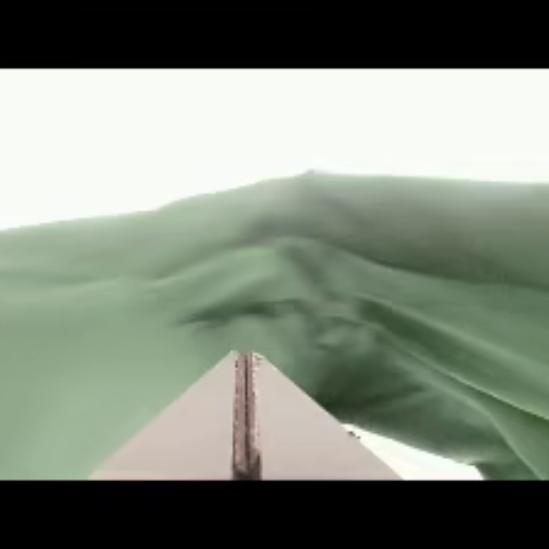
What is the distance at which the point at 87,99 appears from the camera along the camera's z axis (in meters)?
0.265

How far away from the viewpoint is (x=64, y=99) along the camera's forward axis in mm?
258

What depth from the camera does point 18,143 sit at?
0.248 metres

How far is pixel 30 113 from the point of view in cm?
24.9
